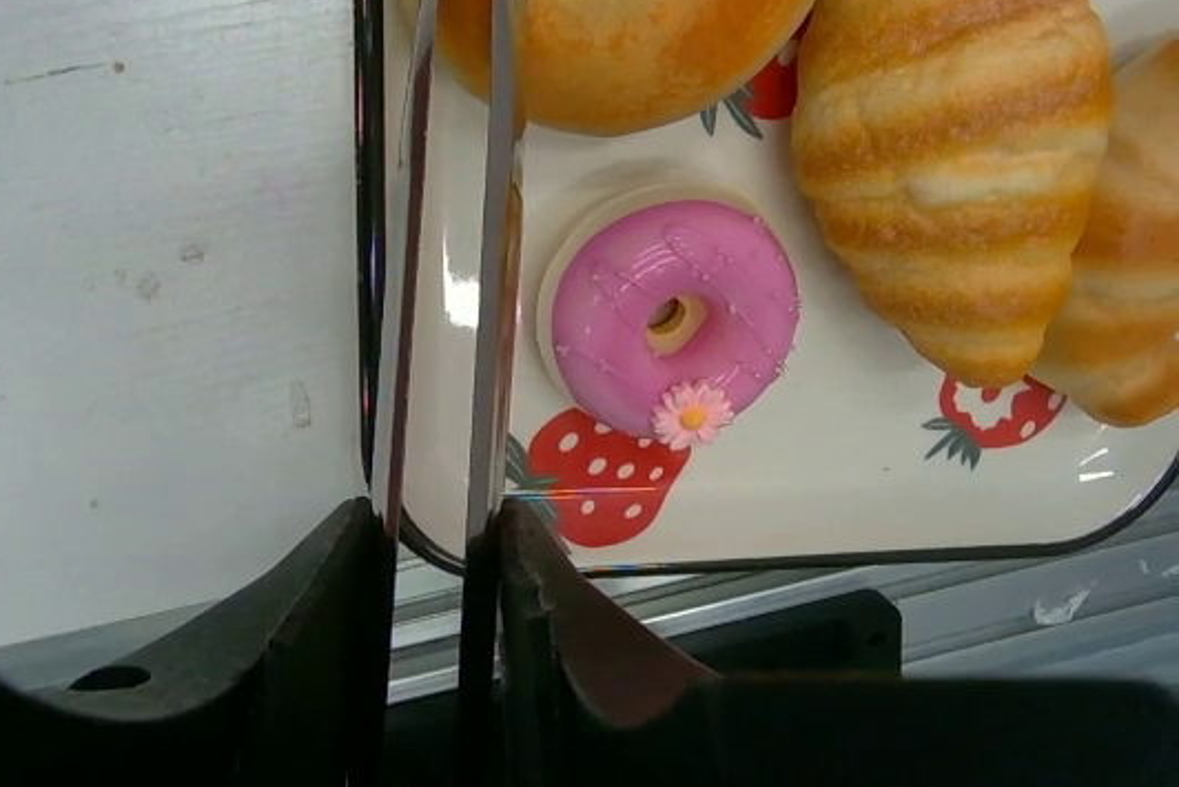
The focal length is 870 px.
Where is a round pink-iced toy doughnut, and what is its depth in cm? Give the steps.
Position in the image: (688, 289)
Edges: (575, 402), (772, 233)
Span in pixels = √((772 - 575)² + (402 - 233)²) = 260 px
True span ≈ 6.4 cm
Depth = focal length · true span / span in pixels = 870 · 6.4 / 260 = 21.4 cm
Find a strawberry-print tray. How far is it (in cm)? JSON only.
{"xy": [865, 457], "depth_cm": 27.9}
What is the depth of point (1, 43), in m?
0.209
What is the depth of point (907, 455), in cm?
28.1
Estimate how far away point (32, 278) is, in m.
0.230
